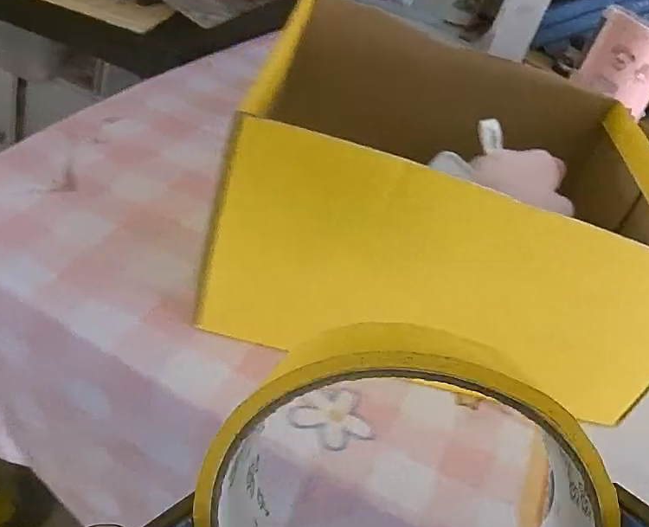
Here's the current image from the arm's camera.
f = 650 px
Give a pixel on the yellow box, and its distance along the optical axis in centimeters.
[411, 261], 27.6 cm
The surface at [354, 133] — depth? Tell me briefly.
Roughly 46.8 cm.
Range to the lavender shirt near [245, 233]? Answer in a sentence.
I can't answer that: there isn't a lavender shirt in the photo.
